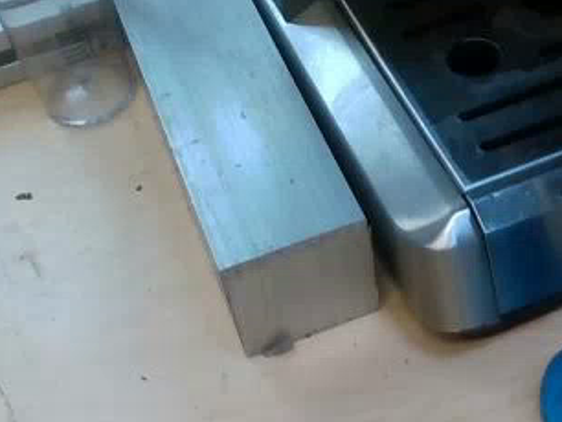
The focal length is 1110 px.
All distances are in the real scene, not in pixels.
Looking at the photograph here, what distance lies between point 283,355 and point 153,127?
13.2 cm

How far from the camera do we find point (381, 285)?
15.56 inches

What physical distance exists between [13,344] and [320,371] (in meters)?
0.115

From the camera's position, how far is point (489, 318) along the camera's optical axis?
1.182ft

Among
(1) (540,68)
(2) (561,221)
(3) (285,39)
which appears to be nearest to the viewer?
(2) (561,221)

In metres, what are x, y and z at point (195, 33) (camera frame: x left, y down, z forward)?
(0.032, -0.067, 0.425)

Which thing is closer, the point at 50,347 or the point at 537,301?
the point at 537,301

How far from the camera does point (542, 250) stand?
352mm

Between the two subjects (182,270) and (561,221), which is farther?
(182,270)

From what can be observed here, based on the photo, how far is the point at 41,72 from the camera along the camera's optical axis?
17.99 inches

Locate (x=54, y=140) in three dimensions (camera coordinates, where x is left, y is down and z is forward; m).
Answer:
(0.096, -0.030, 0.474)

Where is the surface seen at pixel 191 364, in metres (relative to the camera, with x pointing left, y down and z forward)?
(0.031, 0.054, 0.389)

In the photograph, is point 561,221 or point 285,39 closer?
point 561,221

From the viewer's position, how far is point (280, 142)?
0.381 meters

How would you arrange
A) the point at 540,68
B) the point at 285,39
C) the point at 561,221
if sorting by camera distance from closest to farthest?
the point at 561,221 → the point at 540,68 → the point at 285,39

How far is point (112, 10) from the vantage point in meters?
0.450

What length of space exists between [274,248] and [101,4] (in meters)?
0.147

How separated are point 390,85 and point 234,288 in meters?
0.091

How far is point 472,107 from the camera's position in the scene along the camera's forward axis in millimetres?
369

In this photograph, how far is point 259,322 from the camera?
0.374 meters

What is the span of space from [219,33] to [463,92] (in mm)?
101

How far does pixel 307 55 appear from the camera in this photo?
406mm

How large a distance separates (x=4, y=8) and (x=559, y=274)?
0.230m
